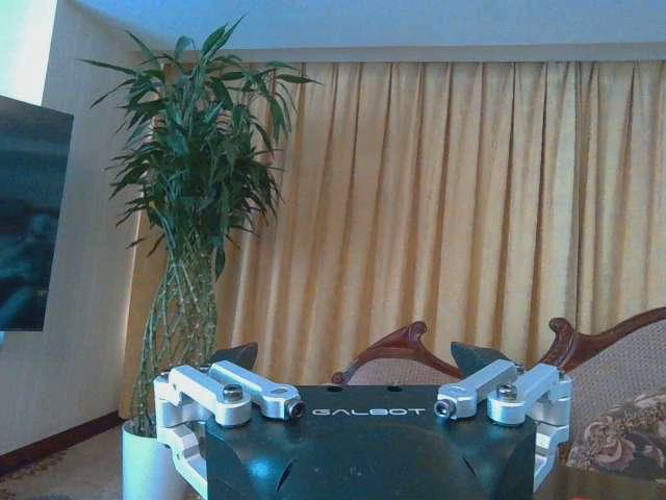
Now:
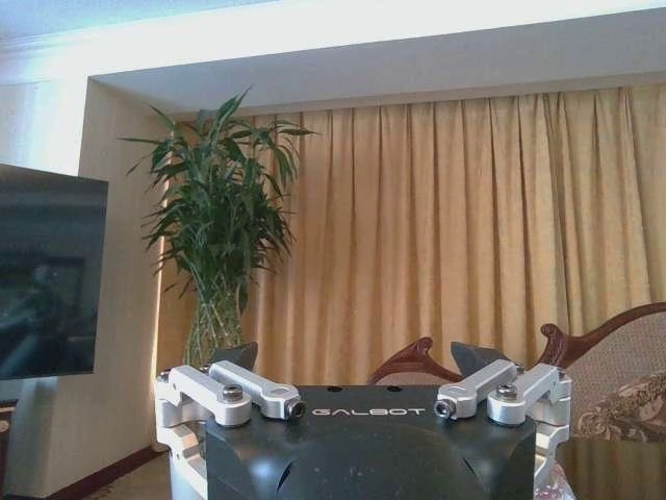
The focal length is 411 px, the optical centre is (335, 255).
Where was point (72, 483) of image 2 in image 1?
[17, 449]
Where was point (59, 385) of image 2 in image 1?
[7, 341]
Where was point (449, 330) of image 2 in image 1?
[444, 317]
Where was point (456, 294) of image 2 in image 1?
[456, 277]
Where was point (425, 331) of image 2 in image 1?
[418, 315]
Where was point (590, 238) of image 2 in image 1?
[610, 228]
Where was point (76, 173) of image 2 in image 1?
[39, 102]
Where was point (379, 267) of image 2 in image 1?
[374, 241]
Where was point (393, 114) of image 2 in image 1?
[406, 72]
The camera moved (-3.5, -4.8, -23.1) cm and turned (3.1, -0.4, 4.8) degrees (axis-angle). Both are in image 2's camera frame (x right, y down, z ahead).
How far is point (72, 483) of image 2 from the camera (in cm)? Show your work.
In image 1: (17, 449)
Lens distortion: small
Without the rotation = (17, 449) rotated by (-3.1, 0.4, -4.8) degrees = (31, 503)
Shift in x = 31 - 72 = -41 px
Pixels from centre = 31 - 335 = -304 px
Depth = (focal length * move right - pixels from centre * move ahead) / shift = (411 * (-3.5) - (-304) * (-23.1)) / (-41) = (-1438.5 - 7022.4) / (-41) = -8460.9 / (-41) = 206.4 cm
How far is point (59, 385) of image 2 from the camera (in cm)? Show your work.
In image 1: (7, 341)
Lens distortion: small
Without the rotation = (7, 341) rotated by (-3.1, 0.4, -4.8) degrees = (16, 391)
Shift in x = 16 - 59 = -43 px
Pixels from centre = 16 - 335 = -319 px
Depth = (focal length * move right - pixels from centre * move ahead) / shift = (411 * (-3.5) - (-319) * (-23.1)) / (-43) = (-1438.5 - 7368.9) / (-43) = -8807.4 / (-43) = 204.8 cm
